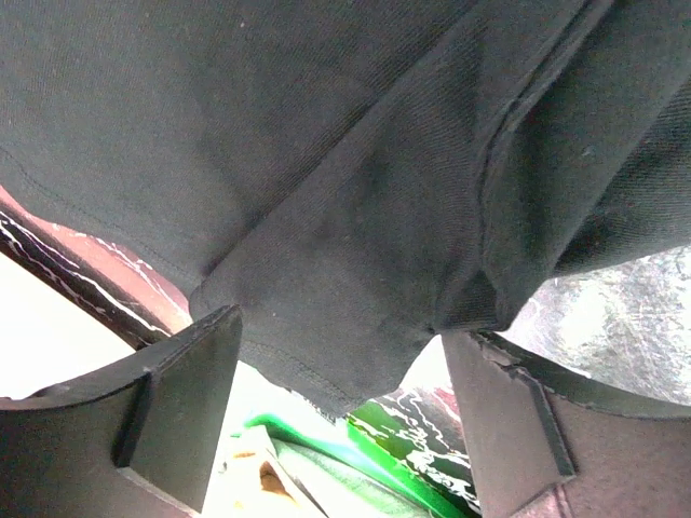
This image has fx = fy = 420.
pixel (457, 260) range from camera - 12.6 cm
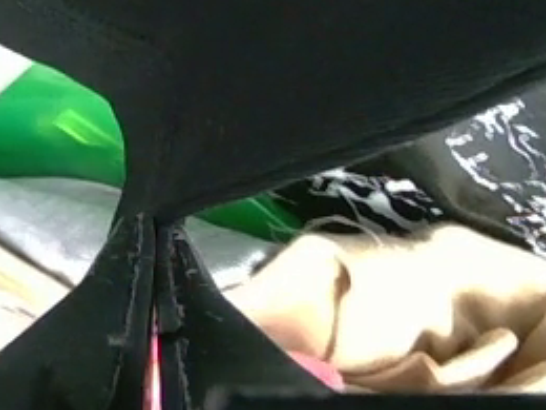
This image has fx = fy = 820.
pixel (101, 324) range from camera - 9.2 cm
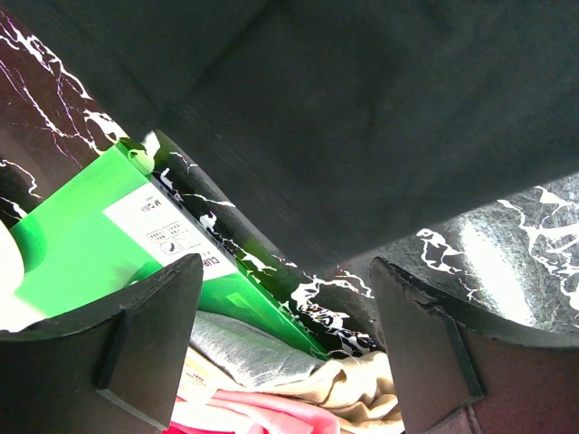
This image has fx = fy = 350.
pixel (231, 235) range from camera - 21.2 cm
